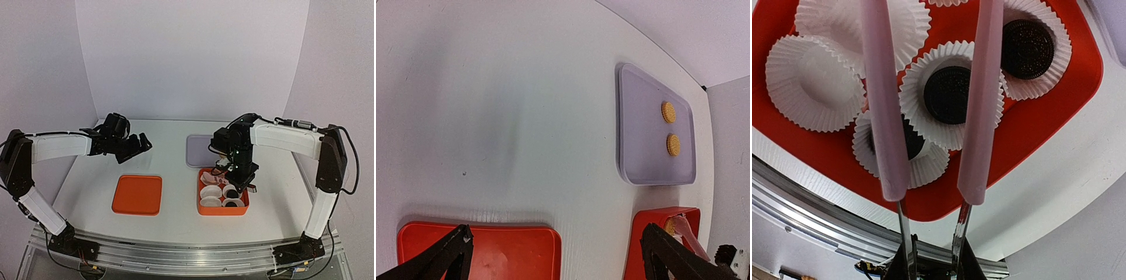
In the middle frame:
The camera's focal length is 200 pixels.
Q1. Robot, how far forward along the gripper's axis is the lavender tray at (639, 146) from your fingertips?
A1. 0.230 m

Q2. Looking at the gripper, is the lavender tray at (639, 146) off to its left or its right?
A2. right

